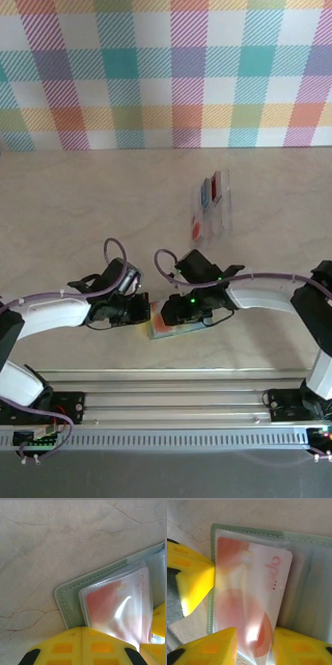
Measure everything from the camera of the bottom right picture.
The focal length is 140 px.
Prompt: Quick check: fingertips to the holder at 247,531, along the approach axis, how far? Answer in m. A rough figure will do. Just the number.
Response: 0.03

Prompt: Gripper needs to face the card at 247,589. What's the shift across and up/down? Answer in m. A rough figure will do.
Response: left by 0.00, up by 0.03

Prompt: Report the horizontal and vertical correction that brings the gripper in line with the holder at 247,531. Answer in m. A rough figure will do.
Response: left by 0.01, up by 0.06

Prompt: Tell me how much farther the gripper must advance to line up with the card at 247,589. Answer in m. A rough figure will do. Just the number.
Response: 0.01

